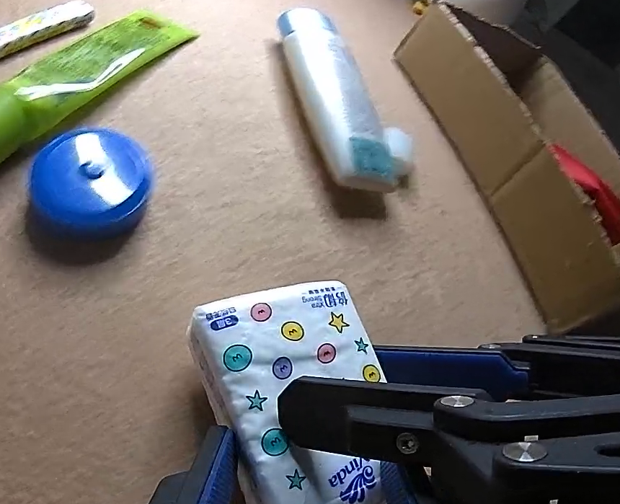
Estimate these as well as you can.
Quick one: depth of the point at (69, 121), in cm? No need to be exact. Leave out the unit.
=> 18
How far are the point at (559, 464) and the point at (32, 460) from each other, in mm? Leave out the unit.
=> 139
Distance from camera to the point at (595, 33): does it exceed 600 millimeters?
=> yep
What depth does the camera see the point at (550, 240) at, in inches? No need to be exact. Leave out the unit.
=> 10
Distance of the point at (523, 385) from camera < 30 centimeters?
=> yep
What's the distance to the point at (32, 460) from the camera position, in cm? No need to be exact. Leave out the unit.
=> 11
